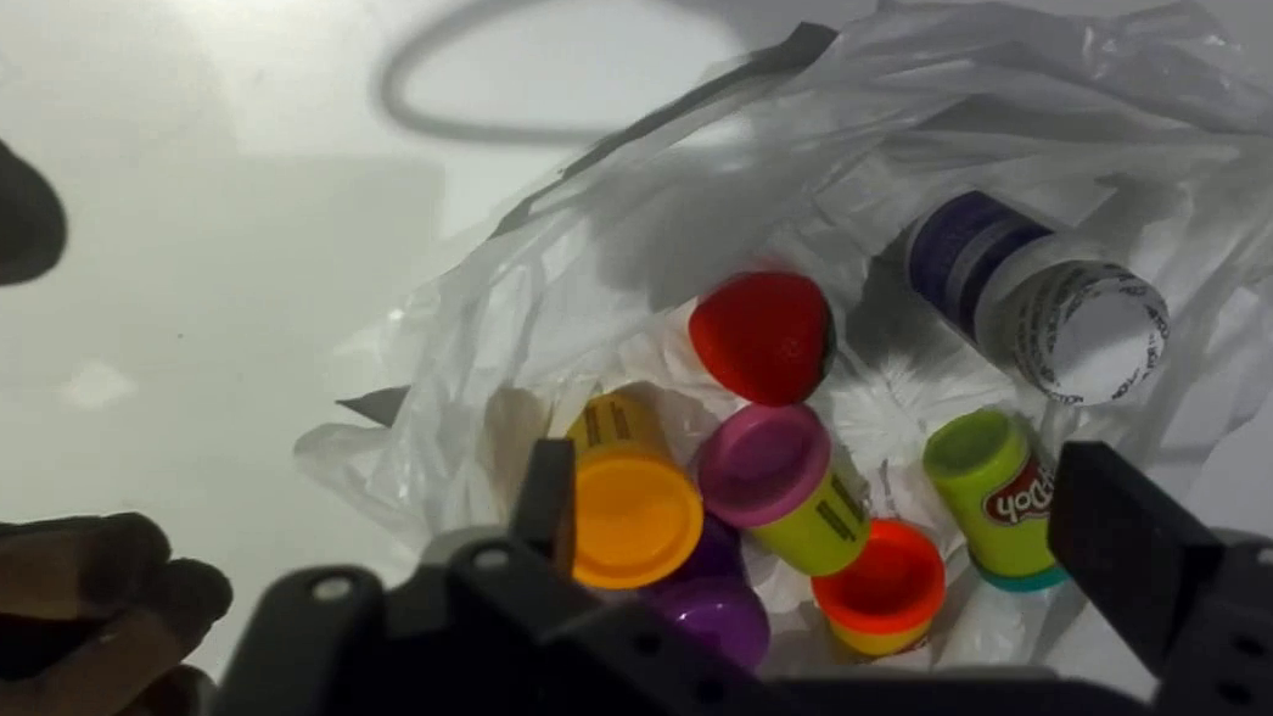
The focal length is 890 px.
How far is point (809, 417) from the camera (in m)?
0.312
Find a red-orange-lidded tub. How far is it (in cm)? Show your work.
Location: (878, 586)
Edge pixels: (836, 639), (935, 544)
Size in the image = sqrt((935 - 836)^2 + (639 - 544)^2) = 137 px
Physical size: about 5.4 cm
Depth = focal length * physical size / size in the image = 890 * 5.4 / 137 = 35.1 cm
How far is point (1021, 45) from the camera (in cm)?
22.9
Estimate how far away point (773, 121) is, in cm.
23.7
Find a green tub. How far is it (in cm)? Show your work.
Location: (987, 496)
Edge pixels: (967, 415), (1029, 589)
Size in the image = sqrt((1029 - 967)^2 + (589 - 415)^2) = 185 px
Physical size: about 6.9 cm
Depth = focal length * physical size / size in the image = 890 * 6.9 / 185 = 33.2 cm
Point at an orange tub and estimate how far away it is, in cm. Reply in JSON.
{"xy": [637, 514], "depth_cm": 28.4}
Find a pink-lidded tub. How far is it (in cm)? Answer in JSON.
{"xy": [785, 482], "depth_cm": 30.3}
